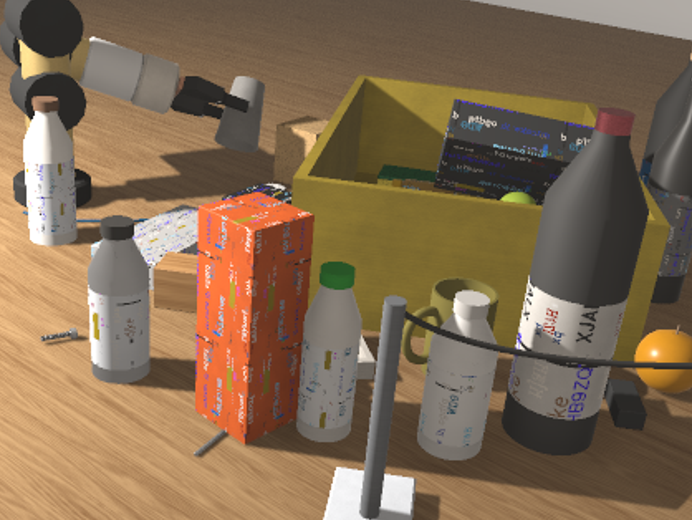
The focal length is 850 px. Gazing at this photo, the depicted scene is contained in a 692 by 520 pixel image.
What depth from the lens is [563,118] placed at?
142.9 centimetres

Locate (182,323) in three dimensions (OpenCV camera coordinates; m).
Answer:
(-0.181, 0.071, 0.947)

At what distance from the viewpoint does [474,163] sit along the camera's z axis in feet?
3.830

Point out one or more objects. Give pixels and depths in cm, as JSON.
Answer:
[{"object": "bottle", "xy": [684, 182], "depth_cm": 104.4}, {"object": "cube", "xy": [176, 282], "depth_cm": 96.0}, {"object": "cup", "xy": [240, 123], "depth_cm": 133.8}, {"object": "box", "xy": [250, 312], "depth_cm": 69.8}]

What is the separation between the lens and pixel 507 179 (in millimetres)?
1191

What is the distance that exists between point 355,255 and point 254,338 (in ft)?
0.824

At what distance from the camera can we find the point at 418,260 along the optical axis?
0.929 metres

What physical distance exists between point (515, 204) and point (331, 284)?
276mm

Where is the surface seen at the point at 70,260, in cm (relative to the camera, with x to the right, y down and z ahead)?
(-34.4, 0.1, 107.4)

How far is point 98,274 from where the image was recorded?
784 mm

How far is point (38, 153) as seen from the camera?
3.483 ft

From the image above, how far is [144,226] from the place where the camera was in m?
1.105

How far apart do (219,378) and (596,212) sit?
1.159 feet

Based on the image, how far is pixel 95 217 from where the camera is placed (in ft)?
3.978

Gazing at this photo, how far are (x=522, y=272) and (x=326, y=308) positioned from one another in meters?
0.288
